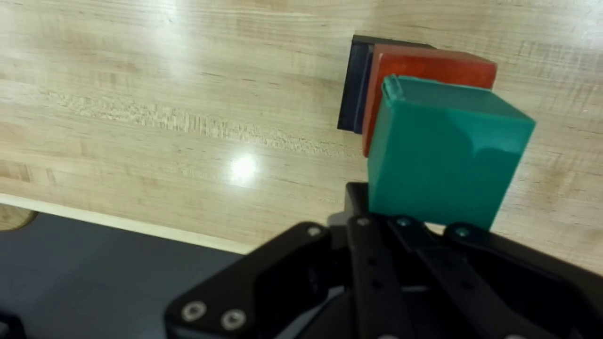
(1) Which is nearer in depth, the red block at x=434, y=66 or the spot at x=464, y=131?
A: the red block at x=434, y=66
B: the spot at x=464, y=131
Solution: B: the spot at x=464, y=131
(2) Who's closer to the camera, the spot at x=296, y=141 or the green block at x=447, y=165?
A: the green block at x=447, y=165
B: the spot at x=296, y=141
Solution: A: the green block at x=447, y=165
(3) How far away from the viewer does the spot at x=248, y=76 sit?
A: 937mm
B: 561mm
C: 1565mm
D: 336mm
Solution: D: 336mm
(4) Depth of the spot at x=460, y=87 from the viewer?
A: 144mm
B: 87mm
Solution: A: 144mm
